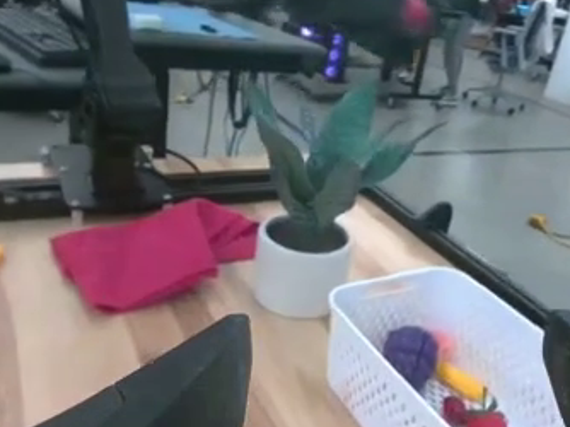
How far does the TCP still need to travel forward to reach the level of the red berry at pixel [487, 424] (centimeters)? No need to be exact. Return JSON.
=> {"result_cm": 26}
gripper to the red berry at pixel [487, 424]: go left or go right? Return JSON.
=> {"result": "right"}
